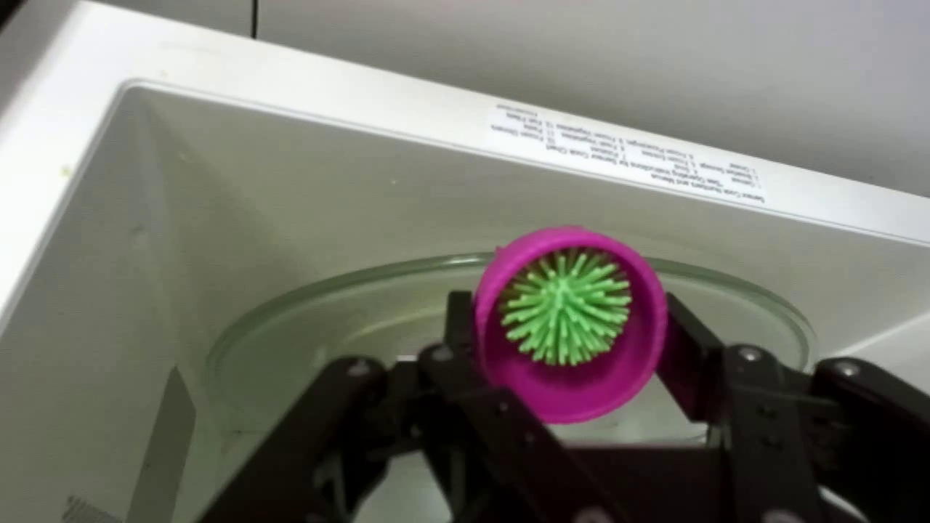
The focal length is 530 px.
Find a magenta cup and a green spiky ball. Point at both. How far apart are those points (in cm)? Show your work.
Magenta cup: pixel (569, 393), depth ≈ 17.3 cm
Green spiky ball: pixel (563, 306), depth ≈ 16.3 cm
Gap in the image plane ≈ 2.9 cm
Depth gap = 17.3 − 16.3 = 1.0 cm
Distance = √(gap in the image plane² + depth gap²) = √(2.9² + 1.0²) = 3.1 cm
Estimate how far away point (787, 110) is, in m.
0.24
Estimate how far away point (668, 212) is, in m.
0.22
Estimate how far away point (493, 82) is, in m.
0.23
